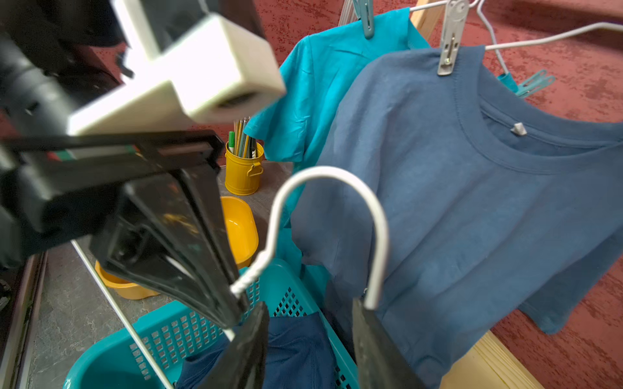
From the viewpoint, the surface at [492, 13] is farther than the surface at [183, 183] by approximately 10.8 inches.
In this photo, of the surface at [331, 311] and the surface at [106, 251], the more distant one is the surface at [331, 311].
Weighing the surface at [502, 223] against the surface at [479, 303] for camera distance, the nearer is the surface at [502, 223].
